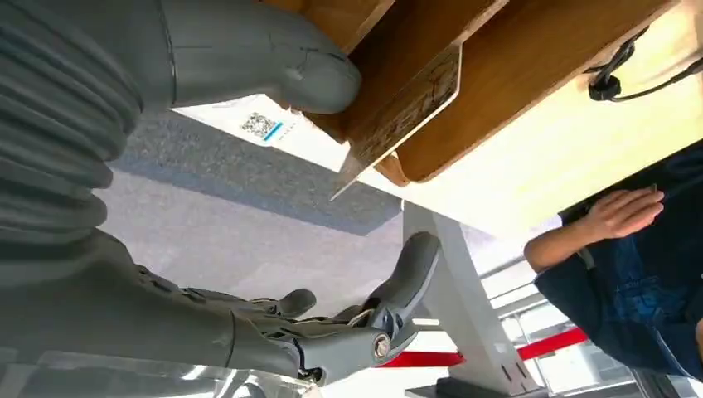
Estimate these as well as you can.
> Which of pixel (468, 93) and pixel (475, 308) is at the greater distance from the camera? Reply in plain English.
Pixel (475, 308).
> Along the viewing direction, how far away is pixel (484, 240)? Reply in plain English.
Roughly 244.5cm.
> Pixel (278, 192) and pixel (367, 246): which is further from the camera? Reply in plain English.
Pixel (367, 246) is more distant.
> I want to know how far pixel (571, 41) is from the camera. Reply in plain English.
It's roughly 12.1cm from the lens.
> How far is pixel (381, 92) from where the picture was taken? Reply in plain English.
Somewhere near 14.7cm.
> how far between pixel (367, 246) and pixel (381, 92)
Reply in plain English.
221.0cm
